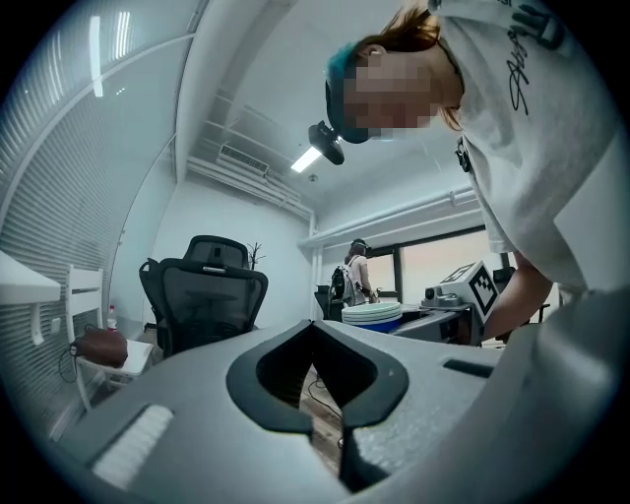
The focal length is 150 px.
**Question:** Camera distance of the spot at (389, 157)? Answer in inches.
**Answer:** 96.1 inches

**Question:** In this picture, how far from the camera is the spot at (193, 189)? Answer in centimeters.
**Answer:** 220.0 centimeters

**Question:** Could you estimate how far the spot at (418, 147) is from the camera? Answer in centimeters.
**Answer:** 207.1 centimeters

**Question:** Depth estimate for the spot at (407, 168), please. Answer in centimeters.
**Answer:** 233.4 centimeters

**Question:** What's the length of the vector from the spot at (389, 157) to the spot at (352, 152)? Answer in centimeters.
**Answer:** 73.0 centimeters

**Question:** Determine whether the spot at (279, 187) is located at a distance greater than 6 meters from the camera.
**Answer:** no

